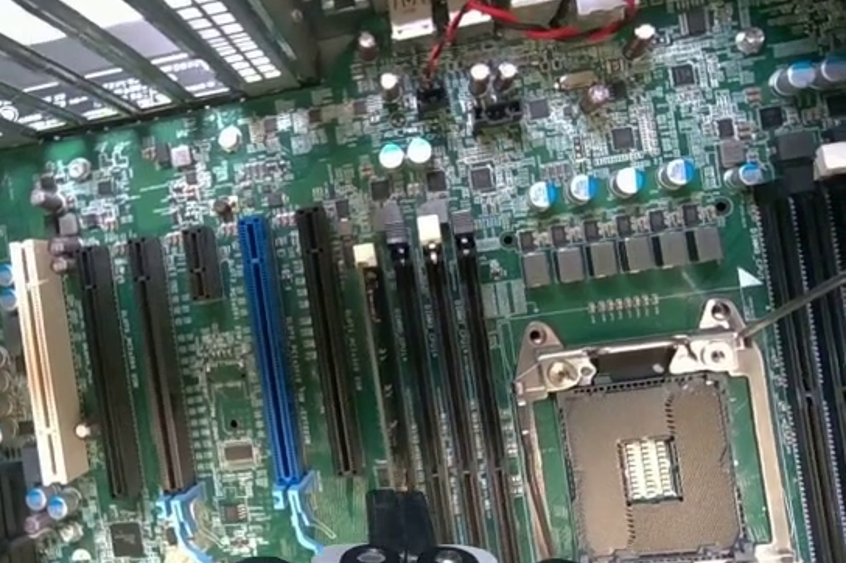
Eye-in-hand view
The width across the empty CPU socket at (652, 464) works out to 4.9 centimetres.
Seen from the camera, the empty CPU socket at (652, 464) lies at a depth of 19.5 centimetres.
